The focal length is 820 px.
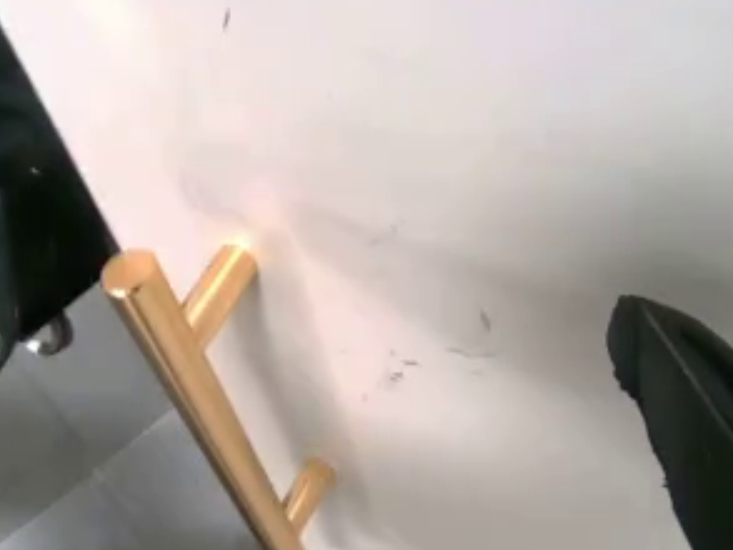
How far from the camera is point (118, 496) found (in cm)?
86.3

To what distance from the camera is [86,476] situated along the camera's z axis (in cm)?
88.6

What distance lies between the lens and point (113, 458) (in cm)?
89.3

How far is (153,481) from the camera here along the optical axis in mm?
868
